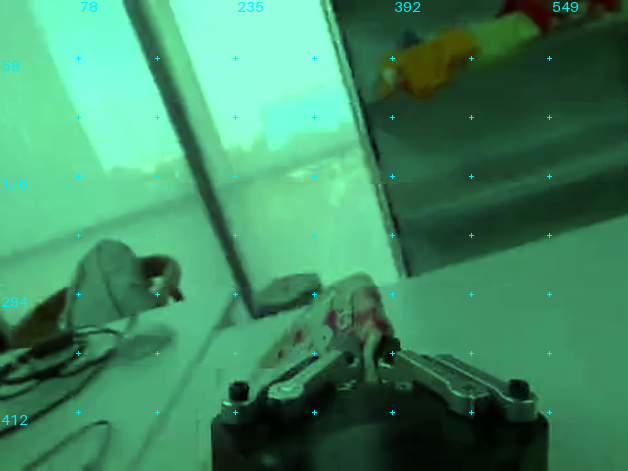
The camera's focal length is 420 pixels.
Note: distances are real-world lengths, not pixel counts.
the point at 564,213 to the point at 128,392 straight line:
1.5 m.
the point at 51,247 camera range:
2.0 m.
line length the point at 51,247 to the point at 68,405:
1.6 m.
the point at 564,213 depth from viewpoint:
1.5 m.
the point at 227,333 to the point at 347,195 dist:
1.1 m.
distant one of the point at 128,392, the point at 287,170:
The point at 287,170.
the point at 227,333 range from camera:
0.7 m.
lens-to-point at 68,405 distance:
0.6 m.
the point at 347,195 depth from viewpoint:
1.7 m.
